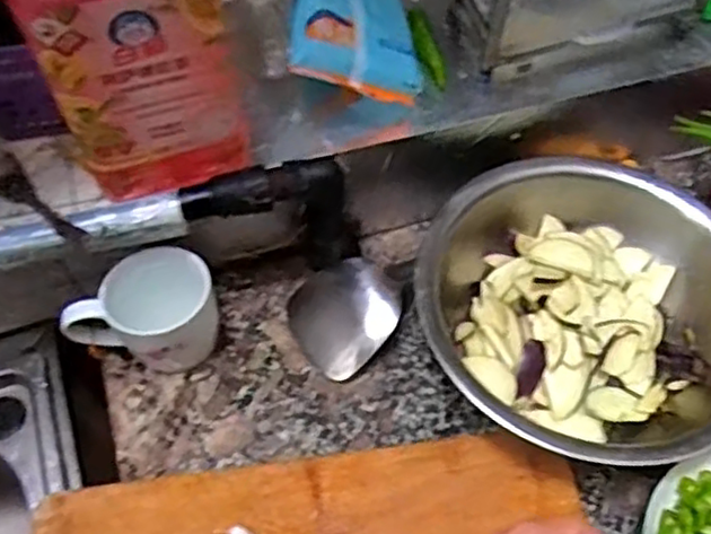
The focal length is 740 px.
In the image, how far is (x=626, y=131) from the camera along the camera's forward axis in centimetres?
71.8

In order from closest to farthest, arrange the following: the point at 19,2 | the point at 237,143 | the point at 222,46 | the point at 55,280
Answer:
the point at 19,2
the point at 222,46
the point at 237,143
the point at 55,280

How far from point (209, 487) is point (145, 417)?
88 mm

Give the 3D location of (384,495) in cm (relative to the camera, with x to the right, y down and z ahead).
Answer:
(2.1, 16.9, 54.0)

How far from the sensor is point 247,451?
580 millimetres

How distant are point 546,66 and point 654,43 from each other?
111 mm

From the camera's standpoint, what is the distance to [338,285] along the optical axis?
2.089 ft

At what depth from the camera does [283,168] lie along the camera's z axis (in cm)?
56.8

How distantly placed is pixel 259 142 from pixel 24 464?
31.1cm

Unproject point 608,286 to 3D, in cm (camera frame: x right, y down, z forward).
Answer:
(21.4, 1.6, 61.1)

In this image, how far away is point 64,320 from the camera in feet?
1.889

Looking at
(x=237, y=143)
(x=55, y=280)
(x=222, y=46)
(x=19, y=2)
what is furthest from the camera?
(x=55, y=280)

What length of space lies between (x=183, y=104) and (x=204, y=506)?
0.280 m

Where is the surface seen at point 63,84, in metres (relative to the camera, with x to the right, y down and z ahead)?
(-0.169, -0.106, 0.453)

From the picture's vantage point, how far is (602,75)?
2.101ft

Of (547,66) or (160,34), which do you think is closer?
(160,34)

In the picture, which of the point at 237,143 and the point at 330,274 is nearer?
the point at 237,143

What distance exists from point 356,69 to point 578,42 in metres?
0.191

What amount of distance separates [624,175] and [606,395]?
0.192 metres

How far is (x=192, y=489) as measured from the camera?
0.543 m

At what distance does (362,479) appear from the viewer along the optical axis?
544mm

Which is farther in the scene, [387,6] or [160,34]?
[387,6]

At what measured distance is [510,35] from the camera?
628mm
